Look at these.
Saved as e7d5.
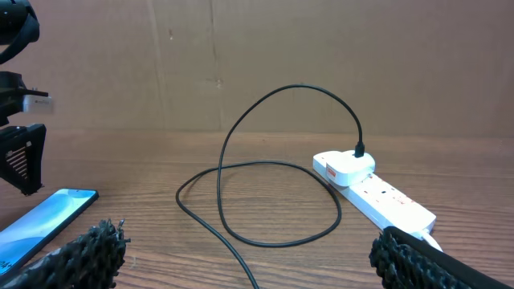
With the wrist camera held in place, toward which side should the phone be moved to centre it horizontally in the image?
right

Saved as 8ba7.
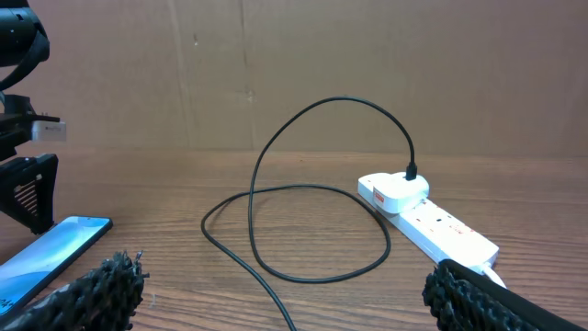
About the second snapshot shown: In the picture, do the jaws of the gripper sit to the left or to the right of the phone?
right

